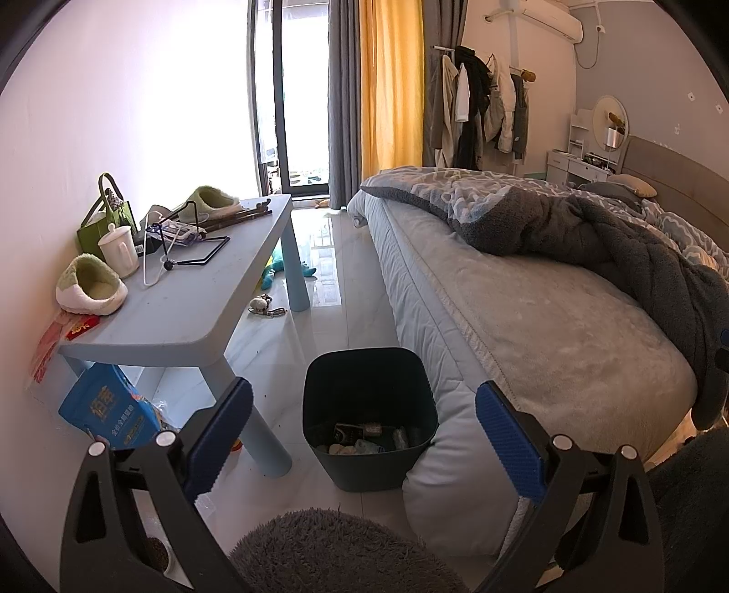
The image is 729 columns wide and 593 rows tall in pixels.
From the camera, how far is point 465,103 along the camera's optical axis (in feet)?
4.575

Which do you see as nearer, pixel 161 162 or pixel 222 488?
pixel 222 488

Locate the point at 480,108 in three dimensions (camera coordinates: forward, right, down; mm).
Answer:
(1469, 822, -1349)

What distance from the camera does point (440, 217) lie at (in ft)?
2.218

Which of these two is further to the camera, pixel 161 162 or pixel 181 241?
pixel 161 162

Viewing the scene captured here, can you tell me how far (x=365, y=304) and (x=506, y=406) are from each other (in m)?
1.016

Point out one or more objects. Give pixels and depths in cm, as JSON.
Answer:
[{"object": "dark trash bin", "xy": [370, 411], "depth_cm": 64.7}, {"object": "blue table", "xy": [192, 315], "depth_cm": 35.3}]

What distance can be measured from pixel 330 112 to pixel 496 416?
203.2 cm

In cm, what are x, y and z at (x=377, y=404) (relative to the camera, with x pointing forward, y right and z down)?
(63.1, 3.6, 23.8)

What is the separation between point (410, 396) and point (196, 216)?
0.639 meters

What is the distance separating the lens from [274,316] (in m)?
1.057

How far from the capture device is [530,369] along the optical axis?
0.912 ft

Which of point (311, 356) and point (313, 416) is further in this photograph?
point (311, 356)

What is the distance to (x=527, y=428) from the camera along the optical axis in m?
0.074

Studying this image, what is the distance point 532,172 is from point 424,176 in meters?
1.870

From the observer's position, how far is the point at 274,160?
6.737 ft

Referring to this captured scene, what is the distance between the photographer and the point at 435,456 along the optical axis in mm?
321

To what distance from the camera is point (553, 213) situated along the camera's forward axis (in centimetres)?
49.1
